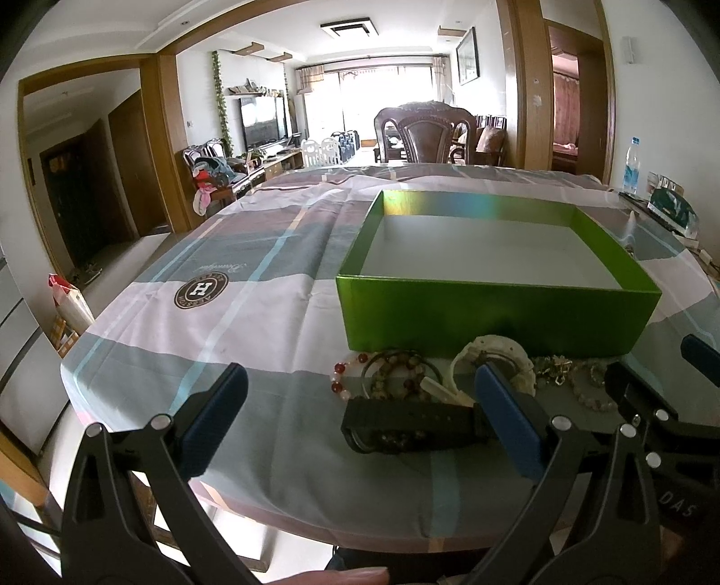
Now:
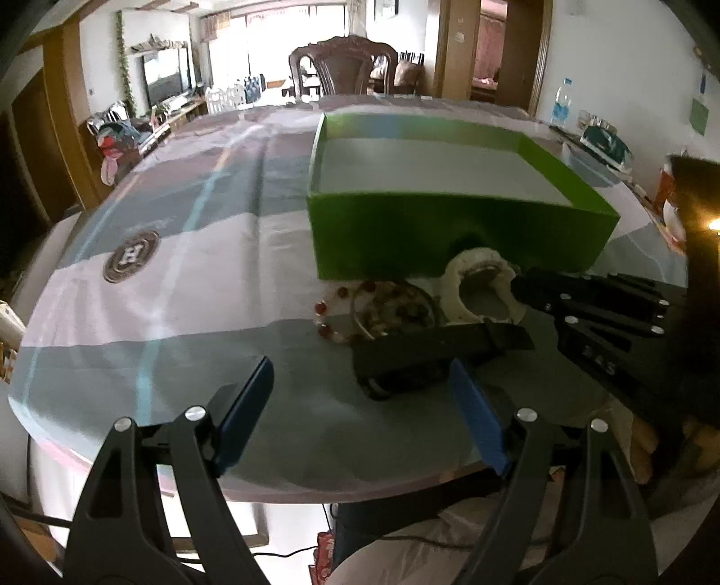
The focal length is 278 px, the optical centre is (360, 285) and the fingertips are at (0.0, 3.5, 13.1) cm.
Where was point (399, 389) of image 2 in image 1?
[379, 448]
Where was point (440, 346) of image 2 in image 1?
[420, 419]
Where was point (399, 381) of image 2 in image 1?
[377, 440]
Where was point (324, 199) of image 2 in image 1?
[351, 280]
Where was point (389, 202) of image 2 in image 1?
[414, 287]
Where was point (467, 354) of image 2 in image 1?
[445, 432]
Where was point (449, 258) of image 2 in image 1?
[469, 340]
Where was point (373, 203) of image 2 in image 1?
[398, 287]
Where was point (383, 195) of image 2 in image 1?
[410, 280]
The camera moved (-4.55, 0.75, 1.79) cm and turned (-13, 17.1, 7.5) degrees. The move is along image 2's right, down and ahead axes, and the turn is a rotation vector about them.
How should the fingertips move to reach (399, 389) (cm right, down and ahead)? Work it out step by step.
Match in image 1: (379, 448)
Lens distortion: large, but it has little effect on this depth
Corrected for the turn = (379, 448) rotated by (13, -17.1, -7.5) degrees = (313, 375)
Shift in x = 313 - 399 = -86 px
Pixels from centre = 313 - 360 = -47 px
Depth = (focal length * move right - pixels from centre * move ahead) / shift = (278 * (-4.55) - (-47) * 1.79) / (-86) = (-1264.9 - (-84.13)) / (-86) = -1180.77 / (-86) = 13.7 cm
Right of the camera ≈ 2.0 cm
Down from the camera ≈ 5.4 cm
Offset = (right, down, depth) - fingertips = (2.0, 5.4, 13.7) - (0.0, 3.5, 13.1) = (2.0, 1.9, 0.6) cm
Would closing now pinch that exact spot? no
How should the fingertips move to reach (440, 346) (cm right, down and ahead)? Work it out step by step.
Match in image 1: (420, 419)
Lens distortion: large, but it has little effect on this depth
Corrected for the turn = (420, 419) rotated by (13, -17.1, -7.5) degrees = (346, 343)
Shift in x = 346 - 440 = -94 px
Pixels from centre = 346 - 360 = -14 px
Depth = (focal length * move right - pixels from centre * move ahead) / shift = (278 * (-4.55) - (-14) * 1.79) / (-94) = (-1264.9 - (-25.06)) / (-94) = -1239.84 / (-94) = 13.2 cm
Right of the camera ≈ 4.0 cm
Down from the camera ≈ 3.0 cm
Offset = (right, down, depth) - fingertips = (4.0, 3.0, 13.2) - (0.0, 3.5, 13.1) = (4.0, -0.5, 0.1) cm
Would closing now pinch that exact spot? maybe
